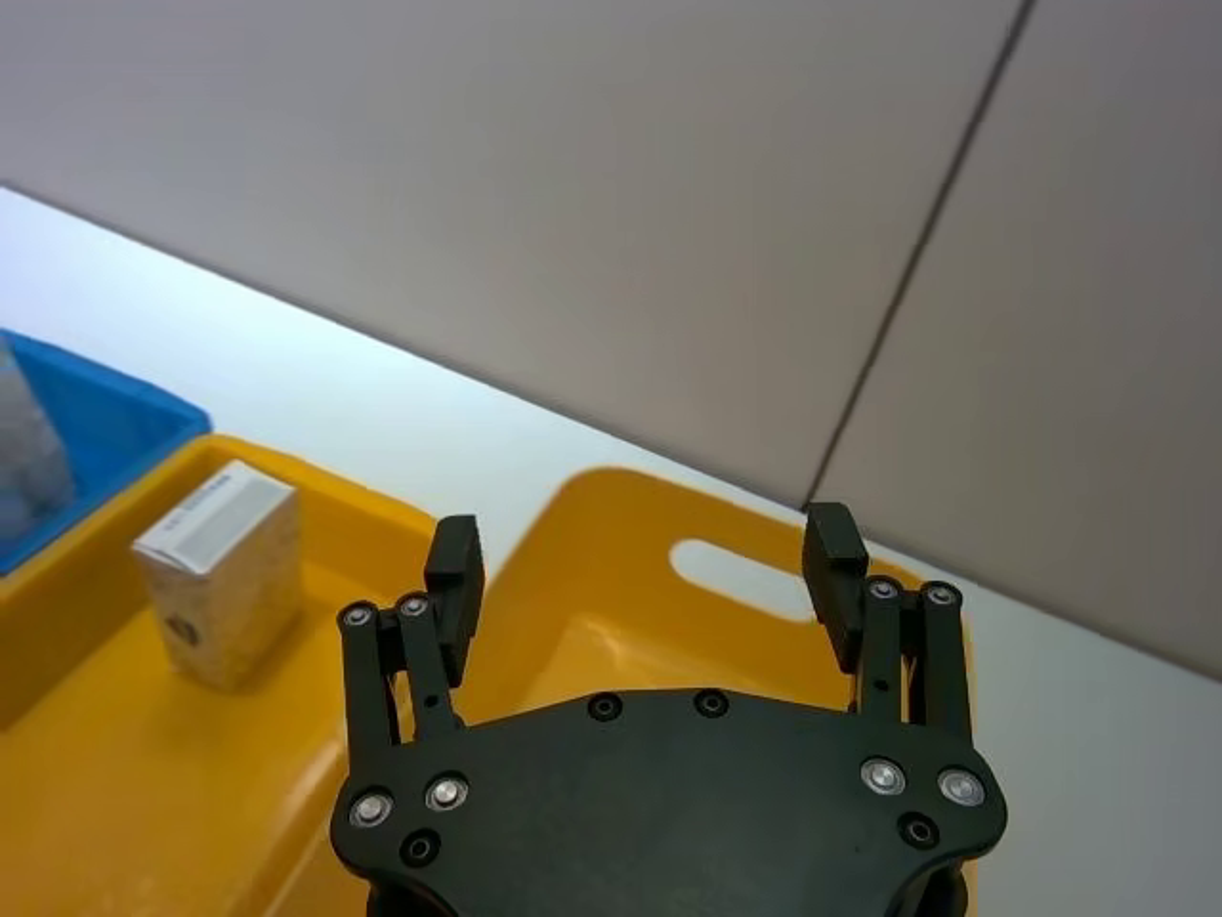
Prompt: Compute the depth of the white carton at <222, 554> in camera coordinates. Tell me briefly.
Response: The white carton at <222, 554> is at a depth of 314mm.

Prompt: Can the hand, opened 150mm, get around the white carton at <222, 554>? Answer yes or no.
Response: yes

